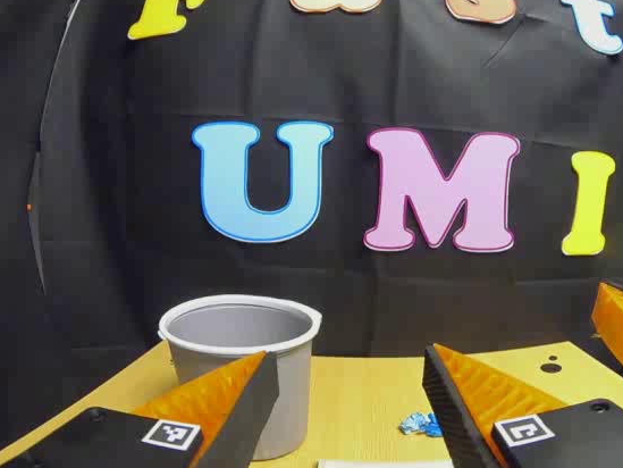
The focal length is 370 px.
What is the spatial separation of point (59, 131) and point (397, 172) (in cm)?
97.1

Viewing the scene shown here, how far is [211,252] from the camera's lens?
85.3 centimetres

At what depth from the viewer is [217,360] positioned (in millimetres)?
404

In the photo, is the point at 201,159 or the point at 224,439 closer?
the point at 224,439

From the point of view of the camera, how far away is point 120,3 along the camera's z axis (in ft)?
2.79

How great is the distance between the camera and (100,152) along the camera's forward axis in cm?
86.0

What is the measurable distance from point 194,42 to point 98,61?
338 millimetres

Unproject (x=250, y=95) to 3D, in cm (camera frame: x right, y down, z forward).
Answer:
(-15.6, -37.8, 81.9)

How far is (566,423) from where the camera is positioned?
6.3cm

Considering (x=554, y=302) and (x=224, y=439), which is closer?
(x=224, y=439)

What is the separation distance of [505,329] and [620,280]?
39.9 centimetres

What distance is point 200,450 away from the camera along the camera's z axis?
7.4cm

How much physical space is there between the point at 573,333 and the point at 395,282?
1.822 ft

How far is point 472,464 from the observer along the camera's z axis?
0.07m

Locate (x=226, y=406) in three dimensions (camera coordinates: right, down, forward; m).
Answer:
(-0.028, 0.063, 0.103)

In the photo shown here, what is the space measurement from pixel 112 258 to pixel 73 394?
55.9 centimetres

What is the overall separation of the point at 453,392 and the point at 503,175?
2.631ft

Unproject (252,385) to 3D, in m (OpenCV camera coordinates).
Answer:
(-0.023, 0.064, 0.124)

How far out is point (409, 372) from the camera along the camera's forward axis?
0.76m

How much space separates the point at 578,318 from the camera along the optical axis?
77.0 centimetres

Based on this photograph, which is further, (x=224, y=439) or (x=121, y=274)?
(x=121, y=274)
